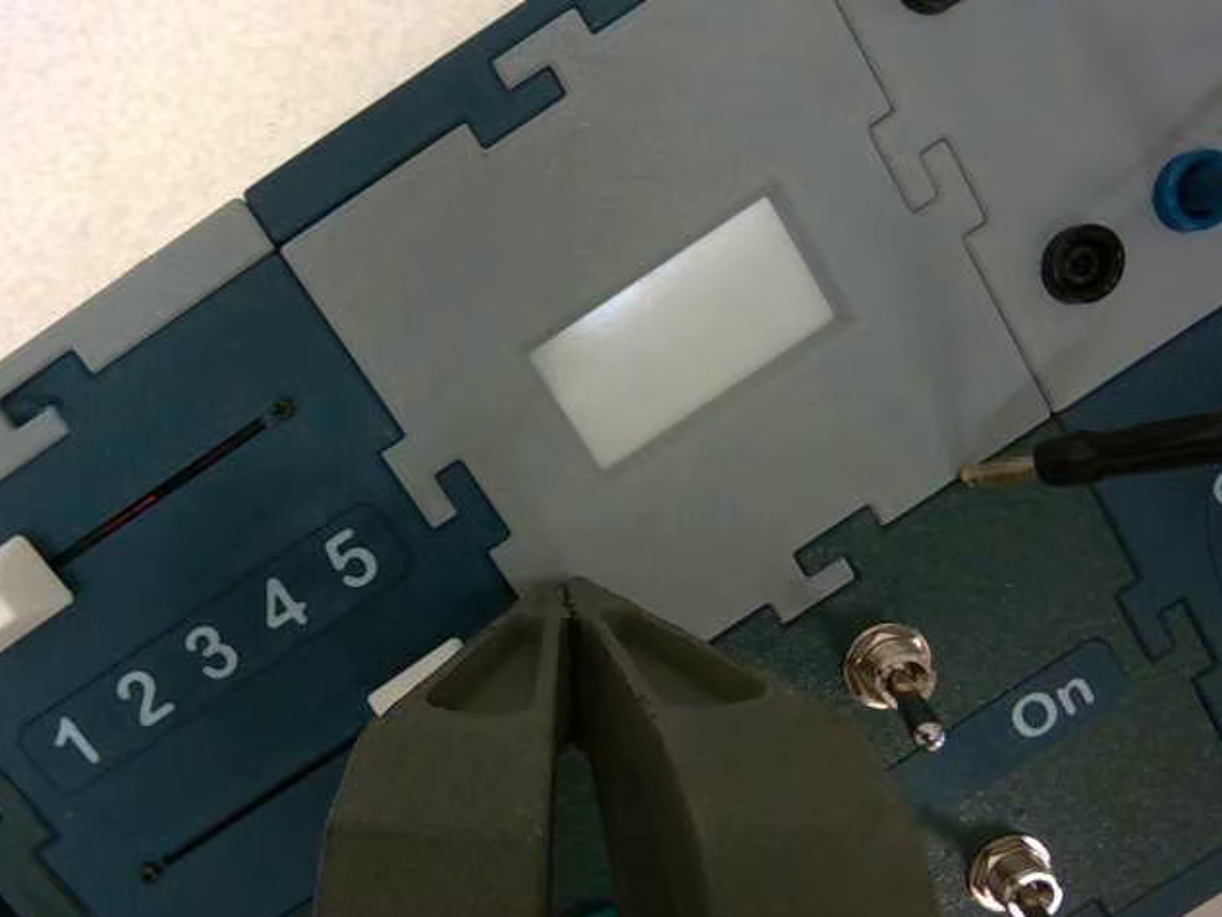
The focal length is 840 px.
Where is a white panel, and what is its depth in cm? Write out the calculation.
Location: (682, 334)
Edges: (565, 412), (802, 256)
Size in pixels = √((802 - 565)² + (412 - 256)²) = 284 px
Physical size ≈ 4.9 cm
Distance = focal length · physical size / size in pixels = 840 · 4.9 / 284 = 14.5 cm
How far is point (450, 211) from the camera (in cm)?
13.8
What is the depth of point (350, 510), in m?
0.144
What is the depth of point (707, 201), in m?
0.140
